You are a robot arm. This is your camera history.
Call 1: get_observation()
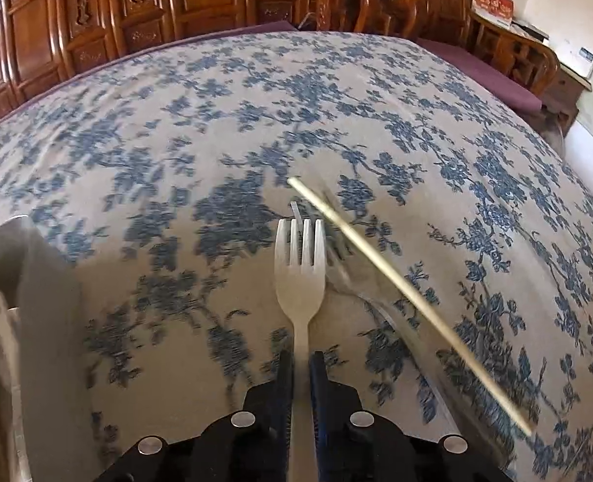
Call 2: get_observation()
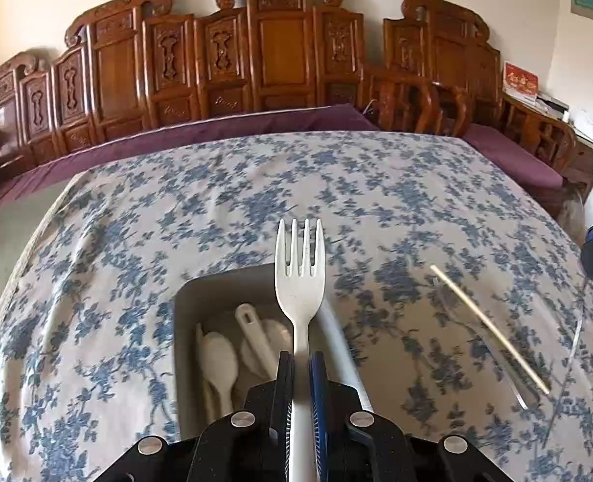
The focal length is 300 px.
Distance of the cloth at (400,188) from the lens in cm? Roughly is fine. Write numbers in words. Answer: Forty-seven centimetres.
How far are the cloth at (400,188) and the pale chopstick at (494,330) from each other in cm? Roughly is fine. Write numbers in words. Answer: Twenty-eight centimetres.
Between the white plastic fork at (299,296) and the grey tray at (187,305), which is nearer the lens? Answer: The white plastic fork.
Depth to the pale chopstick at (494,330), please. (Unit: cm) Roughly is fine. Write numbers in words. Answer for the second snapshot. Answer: Twenty-five centimetres.
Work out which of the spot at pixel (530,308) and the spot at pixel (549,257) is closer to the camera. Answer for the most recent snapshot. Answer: The spot at pixel (530,308).
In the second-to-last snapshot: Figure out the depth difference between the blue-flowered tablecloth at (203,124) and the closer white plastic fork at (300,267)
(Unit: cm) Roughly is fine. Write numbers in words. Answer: Nine centimetres.
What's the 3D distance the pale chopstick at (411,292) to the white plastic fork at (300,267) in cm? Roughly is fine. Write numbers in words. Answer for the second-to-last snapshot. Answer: Six centimetres.
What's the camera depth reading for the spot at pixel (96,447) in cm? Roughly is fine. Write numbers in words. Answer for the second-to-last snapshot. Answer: Nine centimetres.
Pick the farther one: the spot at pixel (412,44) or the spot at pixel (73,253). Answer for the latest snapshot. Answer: The spot at pixel (412,44).
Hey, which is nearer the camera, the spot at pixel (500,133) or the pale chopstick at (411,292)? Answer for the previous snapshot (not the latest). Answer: The pale chopstick at (411,292).
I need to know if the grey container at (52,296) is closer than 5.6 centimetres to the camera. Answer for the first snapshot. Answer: Nope.
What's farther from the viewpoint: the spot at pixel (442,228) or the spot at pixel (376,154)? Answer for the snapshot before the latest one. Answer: The spot at pixel (376,154).
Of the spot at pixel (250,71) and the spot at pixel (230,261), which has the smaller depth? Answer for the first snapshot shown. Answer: The spot at pixel (230,261).
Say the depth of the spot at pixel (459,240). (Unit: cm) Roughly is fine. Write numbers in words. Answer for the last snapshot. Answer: Thirty-seven centimetres.
